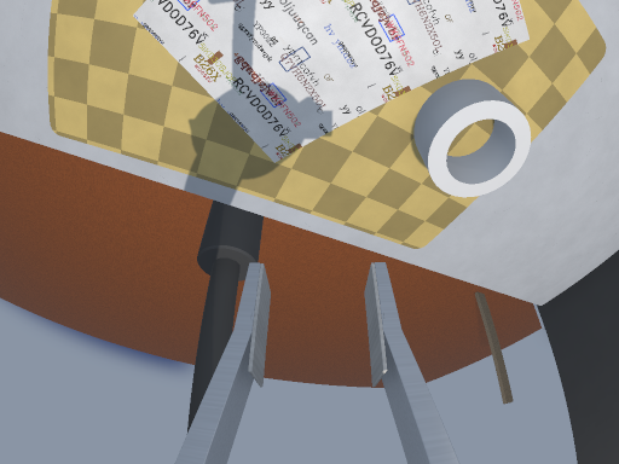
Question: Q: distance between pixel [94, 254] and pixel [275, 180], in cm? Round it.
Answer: 226

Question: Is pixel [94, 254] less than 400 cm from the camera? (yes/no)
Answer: Yes.

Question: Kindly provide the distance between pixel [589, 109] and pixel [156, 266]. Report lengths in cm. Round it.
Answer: 233

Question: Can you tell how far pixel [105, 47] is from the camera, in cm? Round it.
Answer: 21

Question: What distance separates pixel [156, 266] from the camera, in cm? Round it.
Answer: 203

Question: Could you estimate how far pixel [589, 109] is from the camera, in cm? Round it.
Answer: 24

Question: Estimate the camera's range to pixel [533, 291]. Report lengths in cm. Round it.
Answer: 57

